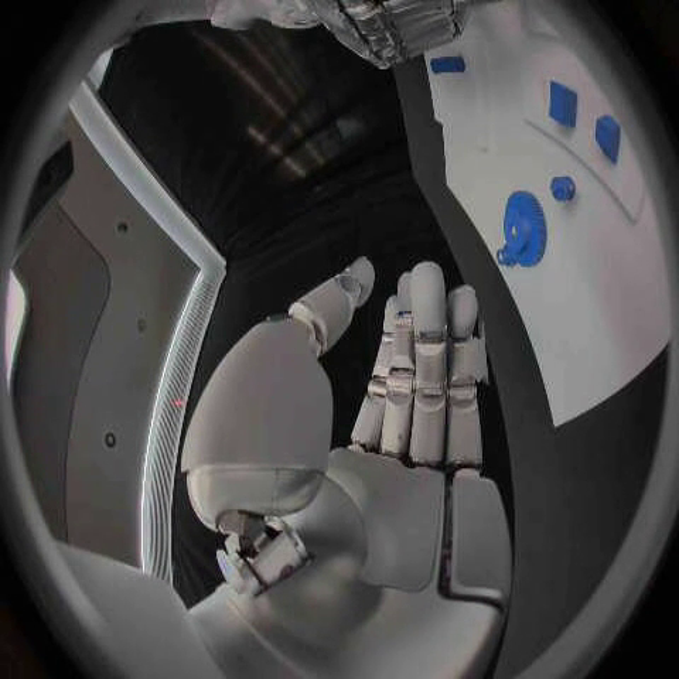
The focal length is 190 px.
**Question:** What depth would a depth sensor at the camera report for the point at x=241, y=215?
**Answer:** About 1.191 meters

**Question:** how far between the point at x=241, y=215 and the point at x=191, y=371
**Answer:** About 0.992 meters

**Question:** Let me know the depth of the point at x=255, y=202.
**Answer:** About 1.140 meters

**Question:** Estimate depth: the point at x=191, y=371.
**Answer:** About 1.153 meters

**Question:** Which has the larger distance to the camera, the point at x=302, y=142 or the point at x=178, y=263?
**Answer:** The point at x=178, y=263

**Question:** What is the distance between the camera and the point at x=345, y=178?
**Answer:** About 1.039 meters

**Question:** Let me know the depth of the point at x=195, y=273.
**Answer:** About 1.217 meters

